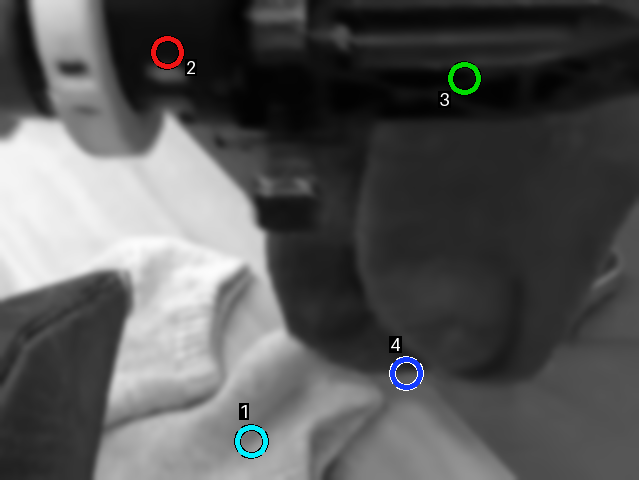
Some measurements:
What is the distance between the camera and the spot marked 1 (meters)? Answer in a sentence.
It's 0.331 m away.
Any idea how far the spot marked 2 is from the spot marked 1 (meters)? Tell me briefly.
Around 0.197 m, point to point.
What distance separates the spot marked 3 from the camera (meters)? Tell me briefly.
0.164 m, roughly.
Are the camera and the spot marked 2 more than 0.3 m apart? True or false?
False
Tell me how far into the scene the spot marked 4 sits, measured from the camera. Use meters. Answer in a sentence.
Its depth is about 0.339 m.
